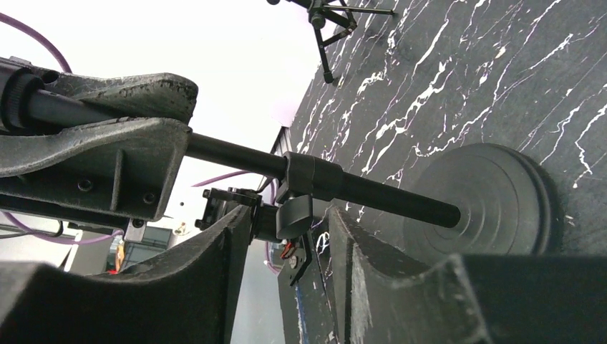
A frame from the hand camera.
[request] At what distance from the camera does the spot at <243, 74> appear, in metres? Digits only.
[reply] 0.667
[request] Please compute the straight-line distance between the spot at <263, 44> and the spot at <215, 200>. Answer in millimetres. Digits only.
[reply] 357
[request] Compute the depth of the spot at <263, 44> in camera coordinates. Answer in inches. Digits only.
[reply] 25.1
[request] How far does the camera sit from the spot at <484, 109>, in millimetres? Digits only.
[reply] 236
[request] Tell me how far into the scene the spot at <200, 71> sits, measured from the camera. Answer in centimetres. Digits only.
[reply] 65.3
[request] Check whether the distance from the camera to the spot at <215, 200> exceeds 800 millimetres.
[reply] nope
